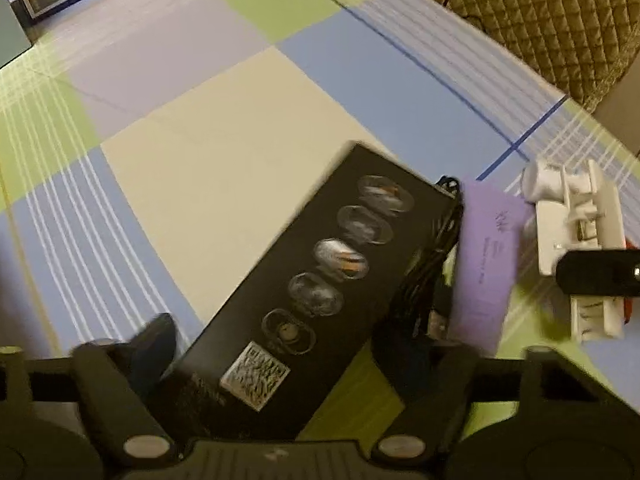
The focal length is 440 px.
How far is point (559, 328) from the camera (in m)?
0.199
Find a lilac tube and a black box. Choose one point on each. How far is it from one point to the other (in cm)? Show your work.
Lilac tube: at (495, 218), depth ≈ 22.0 cm
Black box: at (284, 337), depth ≈ 13.0 cm
Gap in the image plane ≈ 12.4 cm
Depth gap = 22.0 - 13.0 = 9.0 cm
Distance = √(gap in the image plane² + depth gap²) = √(12.4² + 9.0²) = 15.3 cm
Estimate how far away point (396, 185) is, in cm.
15.3
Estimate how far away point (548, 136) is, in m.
0.261
